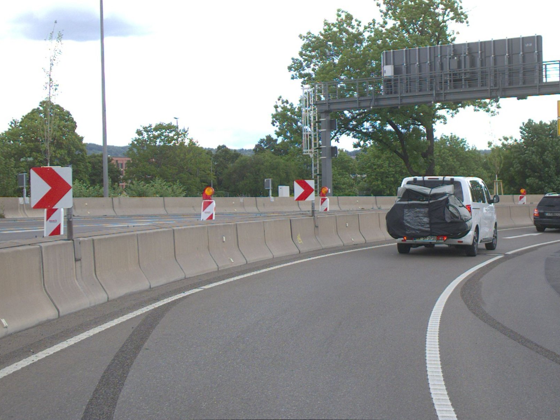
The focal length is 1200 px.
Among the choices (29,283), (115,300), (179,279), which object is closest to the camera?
(29,283)

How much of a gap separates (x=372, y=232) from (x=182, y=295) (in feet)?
55.1

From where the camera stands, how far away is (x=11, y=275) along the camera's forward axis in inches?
478

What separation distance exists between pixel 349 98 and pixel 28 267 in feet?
207

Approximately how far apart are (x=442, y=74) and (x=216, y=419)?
53936mm

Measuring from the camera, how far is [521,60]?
5846cm

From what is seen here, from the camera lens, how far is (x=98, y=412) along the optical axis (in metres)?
8.19

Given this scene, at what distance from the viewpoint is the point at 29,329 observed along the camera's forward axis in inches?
478

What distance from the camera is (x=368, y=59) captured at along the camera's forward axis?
240ft

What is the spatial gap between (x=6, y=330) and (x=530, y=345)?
209 inches

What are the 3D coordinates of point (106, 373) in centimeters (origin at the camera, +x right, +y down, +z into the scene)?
(-143, 134, 988)

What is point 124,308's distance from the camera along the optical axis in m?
14.9

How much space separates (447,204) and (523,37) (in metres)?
34.3

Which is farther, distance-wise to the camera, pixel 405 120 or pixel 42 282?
pixel 405 120

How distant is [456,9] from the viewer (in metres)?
76.7

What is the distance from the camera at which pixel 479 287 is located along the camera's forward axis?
19.6m

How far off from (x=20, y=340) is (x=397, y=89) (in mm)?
52186

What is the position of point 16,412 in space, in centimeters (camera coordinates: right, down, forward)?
(-179, 137, 817)

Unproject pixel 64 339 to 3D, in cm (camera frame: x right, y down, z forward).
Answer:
(-213, 127, 1185)

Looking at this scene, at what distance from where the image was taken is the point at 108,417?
26.5 feet

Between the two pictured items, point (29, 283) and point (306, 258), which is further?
point (306, 258)

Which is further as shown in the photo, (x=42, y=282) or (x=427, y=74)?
(x=427, y=74)

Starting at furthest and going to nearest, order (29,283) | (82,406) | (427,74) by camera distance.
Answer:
(427,74), (29,283), (82,406)
